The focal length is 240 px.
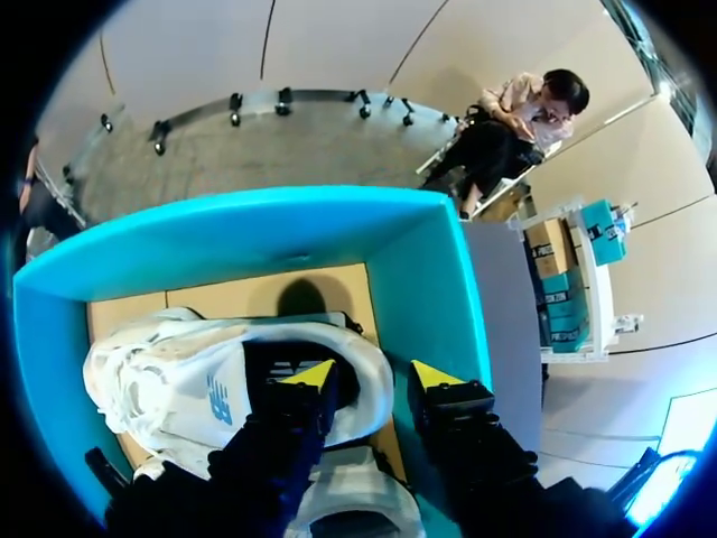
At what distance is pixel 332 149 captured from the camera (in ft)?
3.78

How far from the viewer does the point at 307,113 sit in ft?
3.77

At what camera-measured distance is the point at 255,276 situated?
0.20 meters

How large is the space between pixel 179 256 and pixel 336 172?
1152 millimetres

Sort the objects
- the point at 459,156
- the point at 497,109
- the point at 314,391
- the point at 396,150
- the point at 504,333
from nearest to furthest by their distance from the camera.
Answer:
the point at 314,391 < the point at 504,333 < the point at 497,109 < the point at 459,156 < the point at 396,150

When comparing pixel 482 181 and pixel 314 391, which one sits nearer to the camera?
pixel 314 391

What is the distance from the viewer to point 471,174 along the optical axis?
1009 mm

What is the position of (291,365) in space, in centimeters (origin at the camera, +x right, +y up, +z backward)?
(-6.0, -6.6, -15.6)

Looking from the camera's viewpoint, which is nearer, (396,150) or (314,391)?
(314,391)

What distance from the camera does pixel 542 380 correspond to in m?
1.38

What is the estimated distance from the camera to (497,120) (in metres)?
0.79

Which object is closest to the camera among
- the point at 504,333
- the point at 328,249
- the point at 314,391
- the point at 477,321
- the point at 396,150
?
the point at 314,391

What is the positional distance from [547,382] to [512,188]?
1.48 m

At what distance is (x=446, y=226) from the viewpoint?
0.414 feet

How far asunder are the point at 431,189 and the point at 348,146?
1.781ft

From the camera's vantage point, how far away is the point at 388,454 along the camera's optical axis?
0.21 metres

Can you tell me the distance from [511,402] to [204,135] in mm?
1655

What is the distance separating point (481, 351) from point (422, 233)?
0.08 meters

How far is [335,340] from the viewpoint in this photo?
12.3 cm

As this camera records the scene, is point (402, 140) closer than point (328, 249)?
No

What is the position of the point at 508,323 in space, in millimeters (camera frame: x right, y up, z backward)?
(211, -75, -326)

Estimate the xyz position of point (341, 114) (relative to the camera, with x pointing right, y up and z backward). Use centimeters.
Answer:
(-21.2, 101.9, -123.7)

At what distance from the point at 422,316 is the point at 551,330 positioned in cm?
129.3
